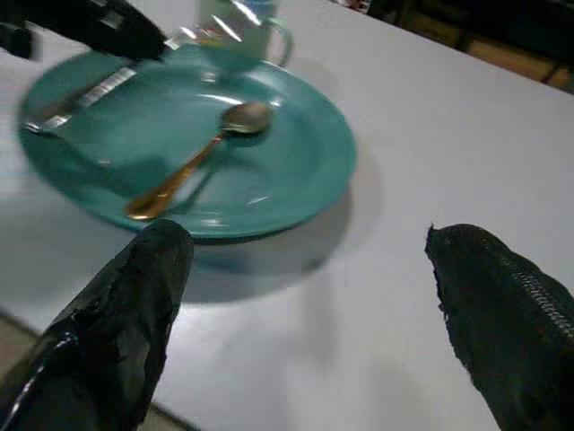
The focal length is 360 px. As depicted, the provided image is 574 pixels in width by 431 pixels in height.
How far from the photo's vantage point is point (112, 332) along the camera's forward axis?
0.200 ft

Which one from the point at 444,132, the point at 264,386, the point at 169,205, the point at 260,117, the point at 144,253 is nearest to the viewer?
the point at 144,253

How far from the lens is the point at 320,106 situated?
0.30m

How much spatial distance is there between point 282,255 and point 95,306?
168 millimetres

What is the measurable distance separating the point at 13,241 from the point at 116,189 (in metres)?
0.06

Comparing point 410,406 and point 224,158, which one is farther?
point 224,158

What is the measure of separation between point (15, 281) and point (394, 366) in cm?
20.0

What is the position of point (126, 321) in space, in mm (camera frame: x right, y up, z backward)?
(-28, -19, -64)

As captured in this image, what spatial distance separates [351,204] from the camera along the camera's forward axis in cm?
26.8

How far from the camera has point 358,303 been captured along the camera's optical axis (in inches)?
8.50

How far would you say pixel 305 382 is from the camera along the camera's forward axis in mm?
180

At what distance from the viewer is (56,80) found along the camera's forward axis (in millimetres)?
247

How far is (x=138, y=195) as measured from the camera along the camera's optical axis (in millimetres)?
226

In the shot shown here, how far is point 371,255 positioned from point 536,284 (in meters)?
0.18

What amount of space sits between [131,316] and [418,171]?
295 millimetres

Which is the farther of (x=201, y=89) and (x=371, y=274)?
(x=201, y=89)

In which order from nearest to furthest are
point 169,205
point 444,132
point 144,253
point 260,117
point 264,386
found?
point 144,253 → point 264,386 → point 169,205 → point 260,117 → point 444,132

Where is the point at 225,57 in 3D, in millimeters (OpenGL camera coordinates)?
(-55, 140, -329)

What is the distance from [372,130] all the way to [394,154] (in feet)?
0.12

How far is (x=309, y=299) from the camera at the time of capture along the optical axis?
0.21 m

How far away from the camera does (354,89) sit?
397mm

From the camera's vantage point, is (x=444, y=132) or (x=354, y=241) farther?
(x=444, y=132)

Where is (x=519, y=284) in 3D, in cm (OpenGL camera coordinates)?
(4.4, -1.4, -6.8)
